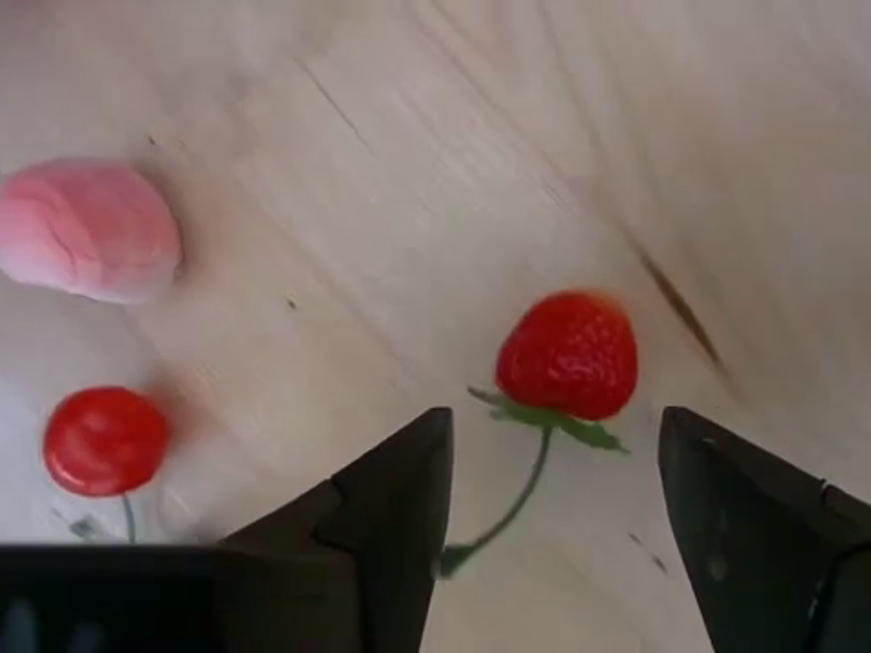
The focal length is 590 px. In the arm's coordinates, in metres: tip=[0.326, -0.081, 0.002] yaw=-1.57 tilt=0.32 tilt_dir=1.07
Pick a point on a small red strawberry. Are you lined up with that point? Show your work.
Small red strawberry: pixel (570, 354)
Spot straight below the gripper: (570, 420)
Error right in the picture: about 0.002 m
Error up in the picture: about 0.018 m
Picture right, in the arm's axes = (cos(yaw), sin(yaw)) = (cos(-1.57), sin(-1.57)) = (0.001, -1.000)
Picture up, in the arm's axes = (-sin(yaw), cos(yaw)) = (1.000, 0.001)
Move = error right * picture right + error up * picture up = 0.002 * (0.001, -1.000) + 0.018 * (1.000, 0.001) = (0.018, -0.002) m
Target = tip + move = (0.326, -0.081) + (0.018, -0.002) = (0.344, -0.083) m
Distance to move = sqrt(0.018^2 + (-0.002)^2) = 0.018 m
Lined up (within 0.02 m)? 0.018 < 0.02, so yes
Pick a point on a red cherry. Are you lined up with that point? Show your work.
Red cherry: pixel (104, 438)
Spot straight below the gripper: (570, 420)
Error right in the picture: about -0.102 m
Error up in the picture: about -0.007 m
Picture right, in the arm's axes = (cos(yaw), sin(yaw)) = (cos(-1.57), sin(-1.57)) = (0.001, -1.000)
Picture up, in the arm's axes = (-sin(yaw), cos(yaw)) = (1.000, 0.001)
Move = error right * picture right + error up * picture up = -0.102 * (0.001, -1.000) + (-0.007) * (1.000, 0.001) = (-0.007, 0.102) m
Target = tip + move = (0.326, -0.081) + (-0.007, 0.102) = (0.319, 0.021) m
Distance to move = sqrt((-0.007)^2 + 0.102^2) = 0.102 m
Lined up (within 0.02 m)? 0.102 >= 0.02, so no
